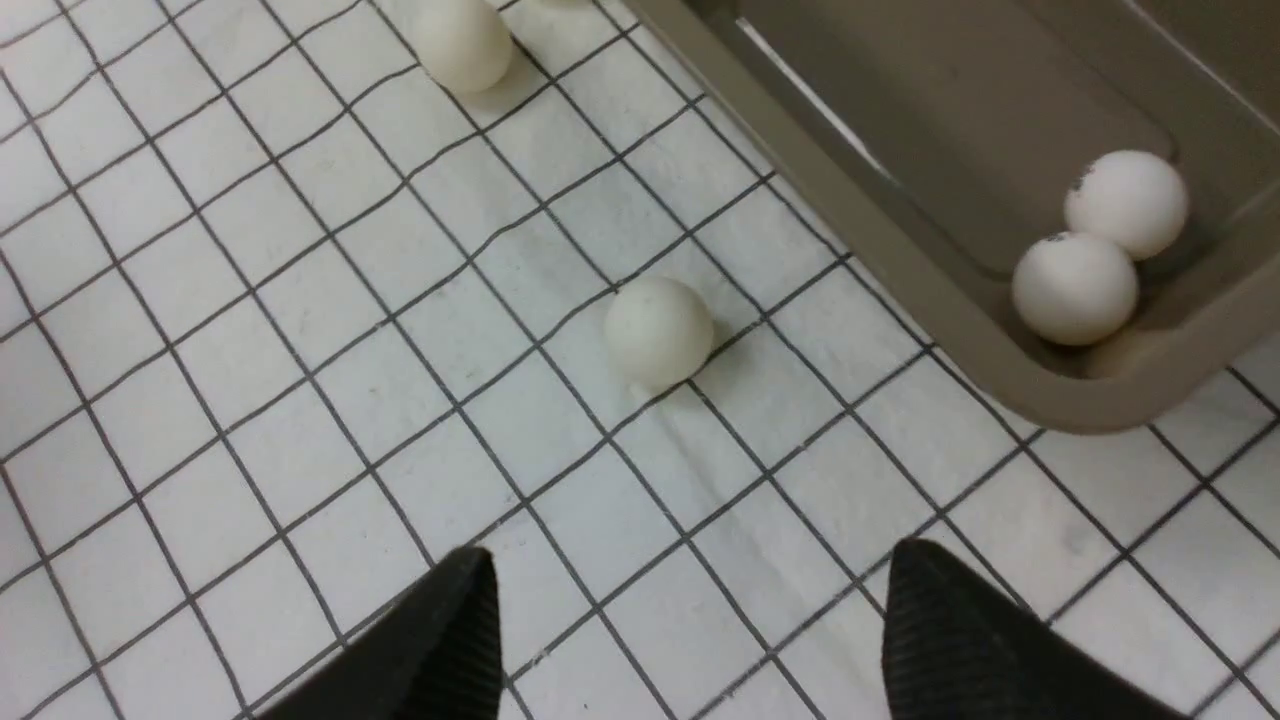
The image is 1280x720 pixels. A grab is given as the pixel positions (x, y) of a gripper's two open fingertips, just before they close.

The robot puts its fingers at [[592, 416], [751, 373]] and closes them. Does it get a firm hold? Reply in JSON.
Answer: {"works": false, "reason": "slips"}

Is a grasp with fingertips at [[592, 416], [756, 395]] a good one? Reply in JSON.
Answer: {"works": false, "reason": "slips"}

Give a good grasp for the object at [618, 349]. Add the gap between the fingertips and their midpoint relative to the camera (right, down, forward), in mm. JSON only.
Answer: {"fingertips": [[582, 359], [740, 326]], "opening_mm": 61, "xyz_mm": [1, -13, 345]}

